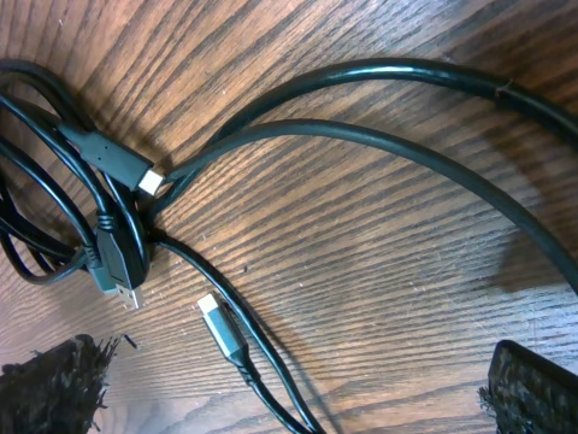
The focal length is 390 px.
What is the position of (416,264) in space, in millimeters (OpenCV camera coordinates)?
(38, 14, 117)

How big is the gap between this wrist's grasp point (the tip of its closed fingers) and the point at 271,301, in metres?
0.065

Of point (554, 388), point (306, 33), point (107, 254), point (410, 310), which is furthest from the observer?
point (107, 254)

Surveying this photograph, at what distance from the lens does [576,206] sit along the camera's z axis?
0.088 metres

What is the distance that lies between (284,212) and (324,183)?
0.067 feet

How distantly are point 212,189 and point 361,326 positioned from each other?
7.4 centimetres

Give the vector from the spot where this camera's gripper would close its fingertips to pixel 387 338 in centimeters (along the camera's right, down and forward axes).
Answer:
(3.2, 0.8, 4.2)

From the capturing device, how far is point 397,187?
10.9cm

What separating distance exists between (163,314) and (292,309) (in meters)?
0.088

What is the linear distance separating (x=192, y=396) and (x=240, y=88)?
195 mm

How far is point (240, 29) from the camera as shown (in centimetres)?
11.1

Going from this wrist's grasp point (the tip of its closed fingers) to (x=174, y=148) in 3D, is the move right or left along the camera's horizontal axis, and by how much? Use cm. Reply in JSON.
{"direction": "left", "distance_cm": 4.6}

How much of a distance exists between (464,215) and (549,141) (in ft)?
0.088

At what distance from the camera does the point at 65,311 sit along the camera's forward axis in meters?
0.280

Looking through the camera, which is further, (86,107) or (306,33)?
(86,107)

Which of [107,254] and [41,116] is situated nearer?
[41,116]

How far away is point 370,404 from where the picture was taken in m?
0.158

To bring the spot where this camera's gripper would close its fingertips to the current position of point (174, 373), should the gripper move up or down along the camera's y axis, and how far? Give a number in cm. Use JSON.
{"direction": "down", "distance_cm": 6.0}

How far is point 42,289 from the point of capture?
28.3 cm

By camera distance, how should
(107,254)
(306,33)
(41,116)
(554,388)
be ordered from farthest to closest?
(107,254) > (41,116) > (306,33) > (554,388)

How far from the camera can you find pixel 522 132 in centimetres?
8.7

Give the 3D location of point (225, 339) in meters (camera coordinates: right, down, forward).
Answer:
(-0.028, 0.055, 0.175)

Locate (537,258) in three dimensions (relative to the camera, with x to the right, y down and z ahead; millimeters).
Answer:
(64, 11, 98)

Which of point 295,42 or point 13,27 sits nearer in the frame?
point 295,42

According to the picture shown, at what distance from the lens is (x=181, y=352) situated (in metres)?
0.220

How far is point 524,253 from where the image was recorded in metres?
0.099

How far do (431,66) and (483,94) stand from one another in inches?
0.52
